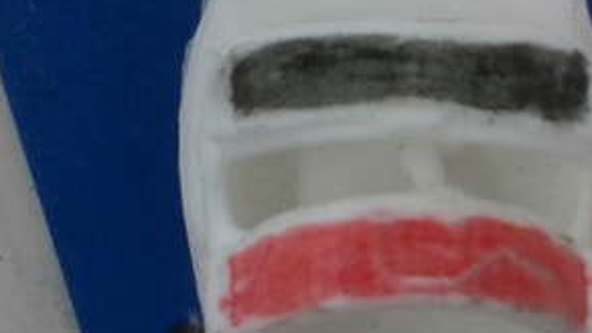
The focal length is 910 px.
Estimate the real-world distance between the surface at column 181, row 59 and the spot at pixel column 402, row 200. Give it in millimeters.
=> 58
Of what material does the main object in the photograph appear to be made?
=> Apparently moulded or printed plastic
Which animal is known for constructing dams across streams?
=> The beaver is known for constructing dams across streams.
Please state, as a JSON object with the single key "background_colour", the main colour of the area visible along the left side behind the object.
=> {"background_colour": "blue"}
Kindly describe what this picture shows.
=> The picture is a blurry close-up of a white object with rounded edges, bearing a black coloured band and a red coloured band with a recessed opening between them, against a largely blue background.
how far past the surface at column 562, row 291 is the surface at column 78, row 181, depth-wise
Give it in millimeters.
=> 48
